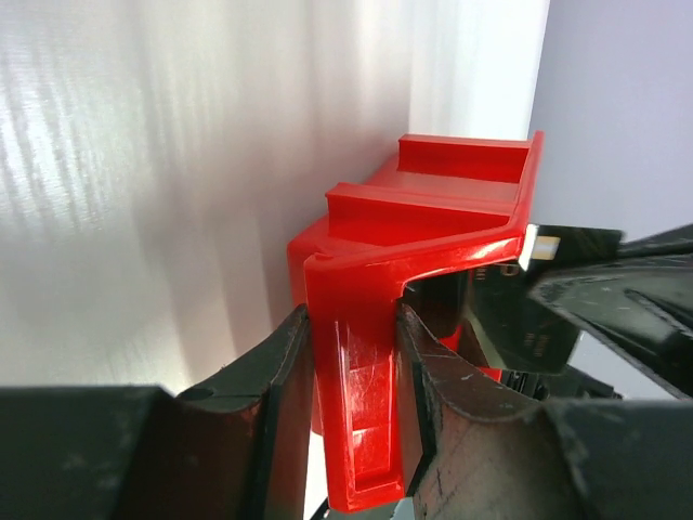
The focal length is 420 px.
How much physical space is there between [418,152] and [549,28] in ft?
1.48

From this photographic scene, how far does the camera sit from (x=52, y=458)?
31 mm

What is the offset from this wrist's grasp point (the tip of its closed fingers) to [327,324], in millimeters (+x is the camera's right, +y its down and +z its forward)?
(-8, -1, -30)

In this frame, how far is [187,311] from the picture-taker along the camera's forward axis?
0.490ft

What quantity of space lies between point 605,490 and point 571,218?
0.68 meters

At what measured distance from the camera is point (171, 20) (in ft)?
0.39

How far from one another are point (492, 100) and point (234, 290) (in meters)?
0.34

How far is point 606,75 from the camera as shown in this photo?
0.54 meters

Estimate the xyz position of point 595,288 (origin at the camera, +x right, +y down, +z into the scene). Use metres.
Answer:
(0.098, 0.011, 0.168)

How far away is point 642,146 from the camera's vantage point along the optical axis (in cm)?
54.4

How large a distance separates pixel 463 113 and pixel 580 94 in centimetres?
31.8

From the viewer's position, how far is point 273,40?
6.06 inches

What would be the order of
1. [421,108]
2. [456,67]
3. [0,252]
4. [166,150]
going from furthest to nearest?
[456,67] > [421,108] > [166,150] > [0,252]

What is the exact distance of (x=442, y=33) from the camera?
0.898 ft

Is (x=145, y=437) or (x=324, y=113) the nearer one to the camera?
(x=145, y=437)

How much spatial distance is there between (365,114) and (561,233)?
0.366 ft

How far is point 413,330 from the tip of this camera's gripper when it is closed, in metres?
0.04

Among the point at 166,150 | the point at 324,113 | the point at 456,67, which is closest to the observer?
the point at 166,150

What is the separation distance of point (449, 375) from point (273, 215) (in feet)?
0.38

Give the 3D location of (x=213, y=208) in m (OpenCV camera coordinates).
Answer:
(-0.049, -0.018, 0.149)

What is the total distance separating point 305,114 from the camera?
0.18 m

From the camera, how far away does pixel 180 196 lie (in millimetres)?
136

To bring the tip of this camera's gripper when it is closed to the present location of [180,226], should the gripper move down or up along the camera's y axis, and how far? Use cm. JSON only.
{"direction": "up", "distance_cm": 3.0}

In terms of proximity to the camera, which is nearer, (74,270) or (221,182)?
(74,270)

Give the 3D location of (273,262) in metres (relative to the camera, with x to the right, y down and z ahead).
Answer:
(-0.034, 0.001, 0.183)

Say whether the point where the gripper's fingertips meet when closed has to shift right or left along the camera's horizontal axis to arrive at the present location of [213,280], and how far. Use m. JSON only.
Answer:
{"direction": "left", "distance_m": 0.052}

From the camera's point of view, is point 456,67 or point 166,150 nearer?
point 166,150
